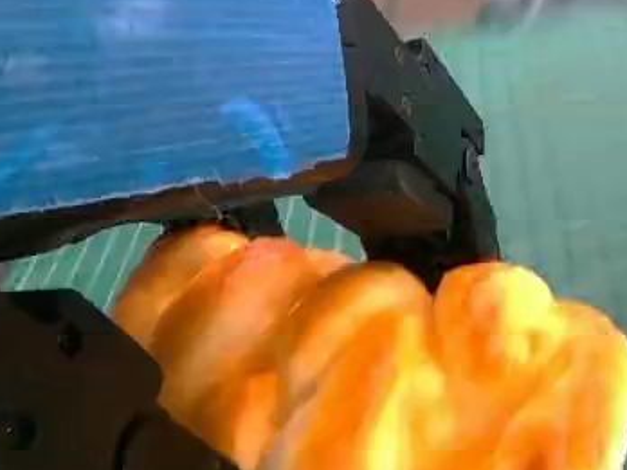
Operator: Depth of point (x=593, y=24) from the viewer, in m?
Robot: 0.294 meters
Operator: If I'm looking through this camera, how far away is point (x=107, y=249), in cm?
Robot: 25.4 centimeters
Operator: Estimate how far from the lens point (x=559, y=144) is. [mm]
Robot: 239 millimeters
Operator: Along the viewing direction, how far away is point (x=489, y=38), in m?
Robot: 0.304 meters
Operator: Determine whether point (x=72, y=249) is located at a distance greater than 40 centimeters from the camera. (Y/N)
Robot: N
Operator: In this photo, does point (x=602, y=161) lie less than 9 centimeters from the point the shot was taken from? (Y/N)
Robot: N
